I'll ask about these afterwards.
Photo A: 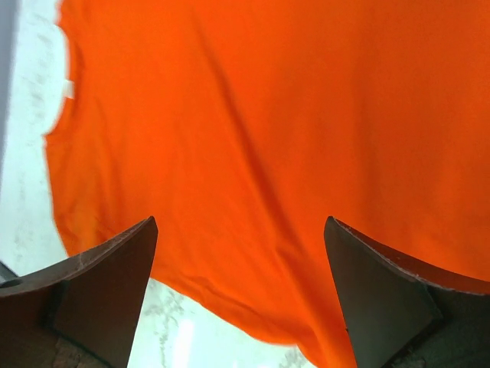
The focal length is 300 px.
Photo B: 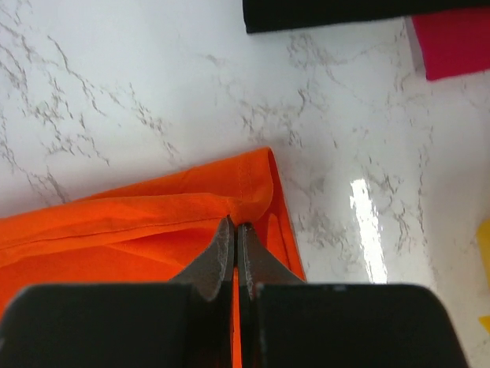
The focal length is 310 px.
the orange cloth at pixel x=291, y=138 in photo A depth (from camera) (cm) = 27.7
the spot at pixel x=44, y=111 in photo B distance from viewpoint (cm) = 22.2
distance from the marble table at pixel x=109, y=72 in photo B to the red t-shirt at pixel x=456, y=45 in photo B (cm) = 19.9
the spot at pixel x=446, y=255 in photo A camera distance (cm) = 21.7
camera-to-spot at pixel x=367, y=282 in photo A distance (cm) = 10.1
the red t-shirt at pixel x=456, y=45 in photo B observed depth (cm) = 14.4
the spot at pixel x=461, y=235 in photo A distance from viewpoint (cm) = 21.2
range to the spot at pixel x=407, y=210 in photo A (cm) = 22.9
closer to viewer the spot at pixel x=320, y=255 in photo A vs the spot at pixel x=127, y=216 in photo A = spot at pixel x=320, y=255 in photo A
